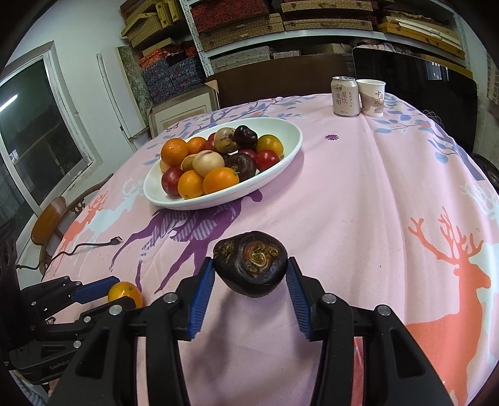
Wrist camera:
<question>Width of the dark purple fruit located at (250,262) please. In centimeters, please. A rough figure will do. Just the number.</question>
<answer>4</answer>
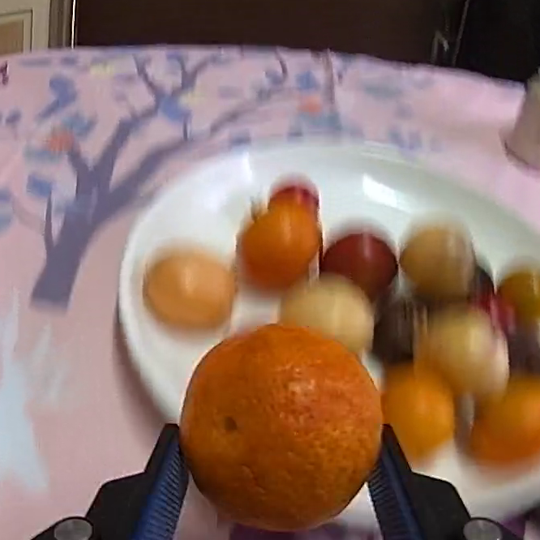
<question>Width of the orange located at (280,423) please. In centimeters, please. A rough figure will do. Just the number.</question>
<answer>4</answer>
